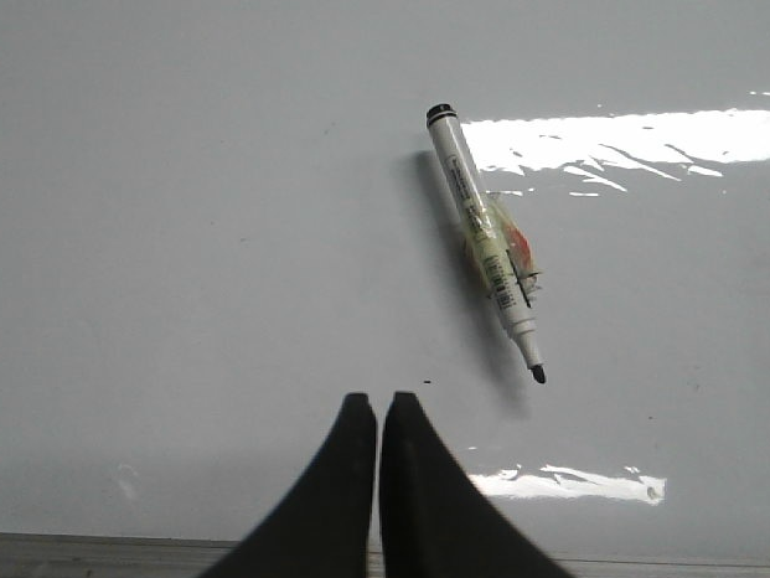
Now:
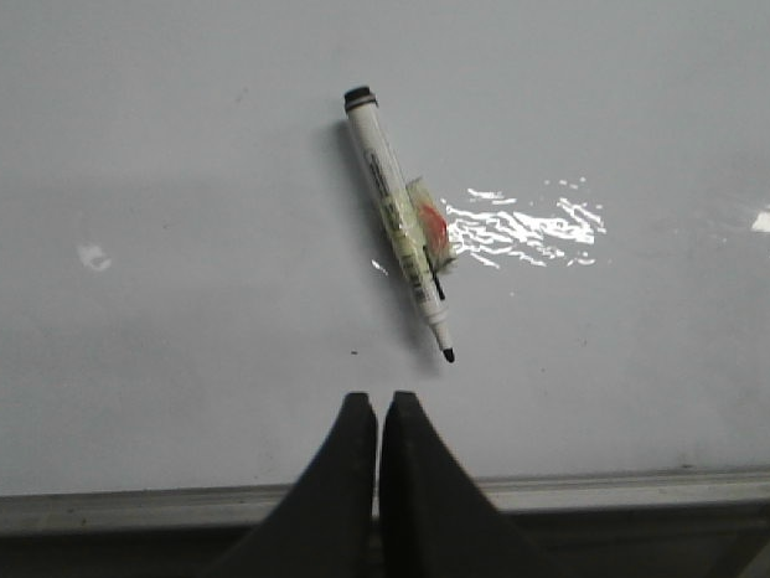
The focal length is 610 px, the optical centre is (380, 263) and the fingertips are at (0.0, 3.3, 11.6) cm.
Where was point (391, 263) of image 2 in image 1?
[469, 285]
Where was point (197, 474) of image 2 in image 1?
[231, 523]
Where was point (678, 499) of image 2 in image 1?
out of view
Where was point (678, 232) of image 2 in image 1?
out of view
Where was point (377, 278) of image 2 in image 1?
[454, 301]
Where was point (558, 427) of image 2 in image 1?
[678, 493]
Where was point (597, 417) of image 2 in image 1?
[724, 483]
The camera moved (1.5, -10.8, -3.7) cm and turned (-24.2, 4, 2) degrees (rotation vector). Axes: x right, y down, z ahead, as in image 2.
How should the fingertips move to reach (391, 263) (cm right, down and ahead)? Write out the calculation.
Match in image 1: (469, 285)
Lens distortion: small
Corrected for the turn = (469, 285) rotated by (24.2, -4, -2) degrees = (427, 13)
Parallax in y = 13 − 263 = -250 px
Pixels from centre = 13 − 263 = -250 px
Depth = (focal length × move down − pixels from centre × move ahead) ÷ parallax = (610 × (-10.8) − (-250) × (-3.7)) ÷ (-250) = (-6588 − 925) ÷ (-250) = -7513 ÷ (-250) = 30.1 cm
Right of the camera = (x − centre x) × depth ÷ focal length = (391 − 380) × 30.1 ÷ 610 = 0.5 cm
Down from the camera = (y − centre y) × depth ÷ focal length = (263 − 263) × 30.1 ÷ 610 = 0.0 cm
From the fingertips = (right, down, depth) − fingertips = (0.5, 0.0, 30.1) − (0.0, 3.3, 11.6) = (0.5, -3.3, 18.5) cm
Between the fingers? no
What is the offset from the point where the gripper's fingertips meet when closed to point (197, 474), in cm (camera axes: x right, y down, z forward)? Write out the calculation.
Match in image 1: (231, 523)
Lens distortion: small
Corrected for the turn = (231, 523) rotated by (24.2, -4, -2) degrees = (203, 258)
Parallax in y = 258 − 474 = -216 px
Pixels from centre = 258 − 263 = -5 px
Depth = (focal length × move down − pixels from centre × move ahead) ÷ parallax = (610 × (-10.8) − (-5) × (-3.7)) ÷ (-216) = (-6588 − 18.5) ÷ (-216) = -6606.5 ÷ (-216) = 30.6 cm
Right of the camera = (x − centre x) × depth ÷ focal length = (197 − 380) × 30.6 ÷ 610 = -9.2 cm
Down from the camera = (y − centre y) × depth ÷ focal length = (474 − 263) × 30.6 ÷ 610 = 10.6 cm
From the fingertips = (right, down, depth) − fingertips = (-9.2, 10.6, 30.6) − (0.0, 3.3, 11.6) = (-9.2, 7.3, 19.0) cm
Between the fingers? no
